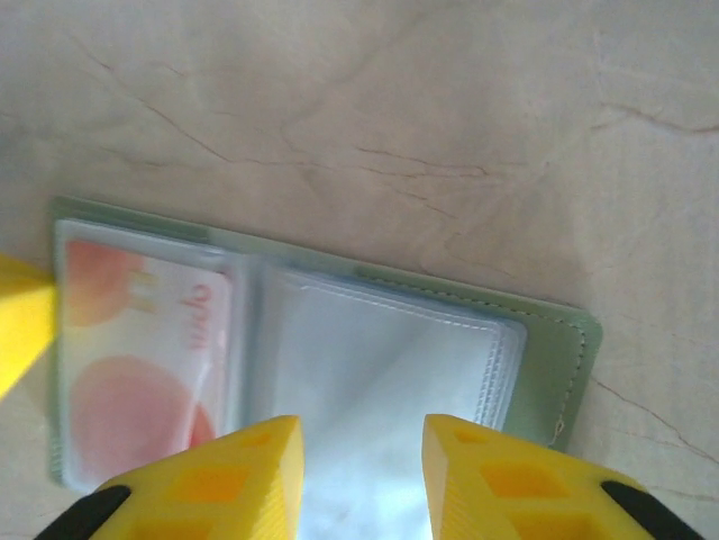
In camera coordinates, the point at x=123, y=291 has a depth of 5.1in.
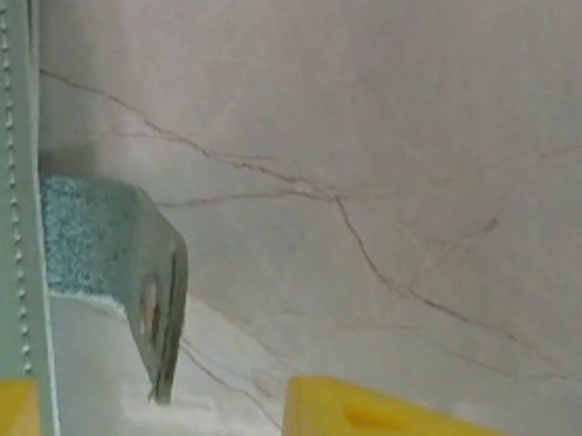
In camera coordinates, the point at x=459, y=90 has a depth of 5.2in.
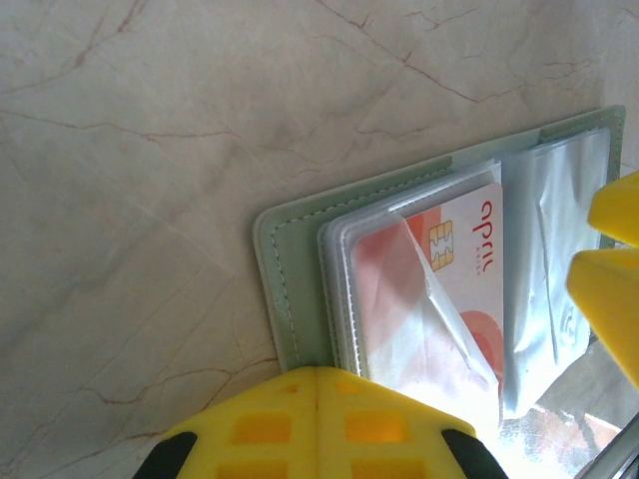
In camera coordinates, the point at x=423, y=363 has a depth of 3.9in.
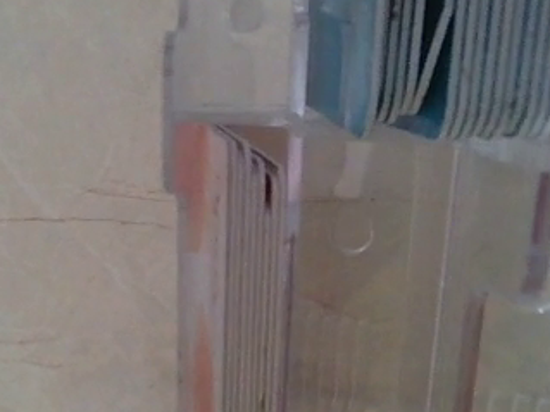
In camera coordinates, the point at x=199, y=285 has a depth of 5.8in.
